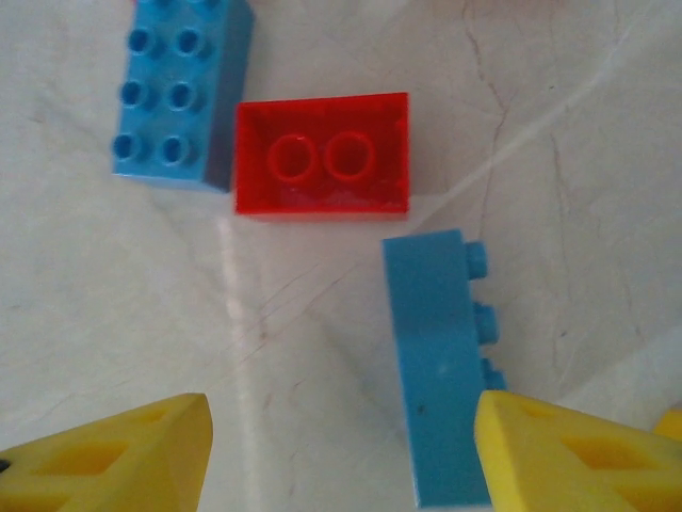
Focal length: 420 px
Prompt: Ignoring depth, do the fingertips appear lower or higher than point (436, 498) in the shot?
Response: higher

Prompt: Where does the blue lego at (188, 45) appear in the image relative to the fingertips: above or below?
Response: above

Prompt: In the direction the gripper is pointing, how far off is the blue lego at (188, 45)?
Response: around 72 millimetres

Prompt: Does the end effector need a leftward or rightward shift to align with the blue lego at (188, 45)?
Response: left

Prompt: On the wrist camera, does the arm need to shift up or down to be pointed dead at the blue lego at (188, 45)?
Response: up

